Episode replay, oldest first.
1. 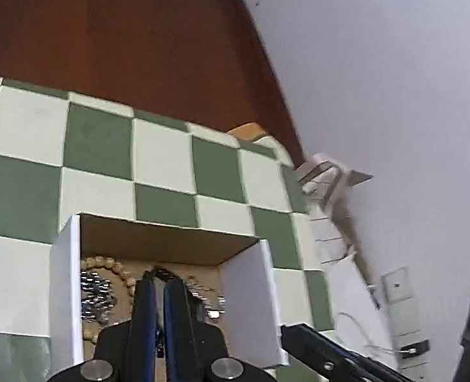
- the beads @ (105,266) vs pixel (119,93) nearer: The beads @ (105,266)
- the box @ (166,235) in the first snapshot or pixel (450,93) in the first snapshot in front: The box @ (166,235) in the first snapshot
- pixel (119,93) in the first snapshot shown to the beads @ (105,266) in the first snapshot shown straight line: 84.7 centimeters
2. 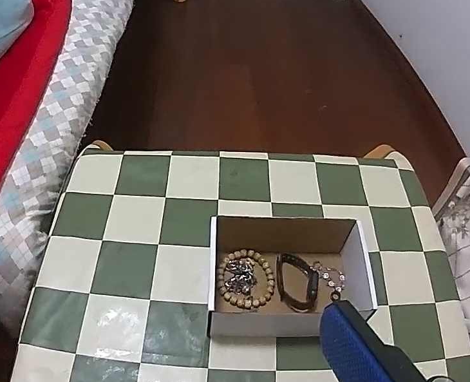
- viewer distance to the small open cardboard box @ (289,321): 39.8 centimeters
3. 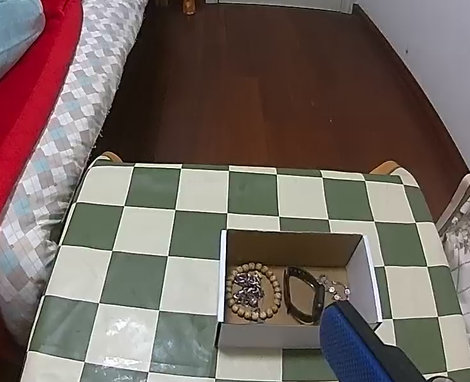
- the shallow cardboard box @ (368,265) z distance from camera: 44.4 centimeters
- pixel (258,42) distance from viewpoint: 190.5 centimeters
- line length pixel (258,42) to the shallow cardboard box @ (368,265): 168.0 centimeters
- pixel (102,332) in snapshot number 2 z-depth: 41.6 centimeters
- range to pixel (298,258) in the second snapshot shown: 48.5 centimeters
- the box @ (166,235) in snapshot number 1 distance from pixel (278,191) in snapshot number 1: 24.8 centimeters
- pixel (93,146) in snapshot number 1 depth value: 38.0 centimeters
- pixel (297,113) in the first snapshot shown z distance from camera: 139.5 centimeters
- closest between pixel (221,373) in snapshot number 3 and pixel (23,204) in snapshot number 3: Pixel (221,373) in snapshot number 3
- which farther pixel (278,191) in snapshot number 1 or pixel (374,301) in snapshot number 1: Pixel (374,301) in snapshot number 1
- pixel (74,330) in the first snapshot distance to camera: 22.0 centimeters
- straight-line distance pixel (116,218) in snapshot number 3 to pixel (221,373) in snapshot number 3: 26.6 centimeters
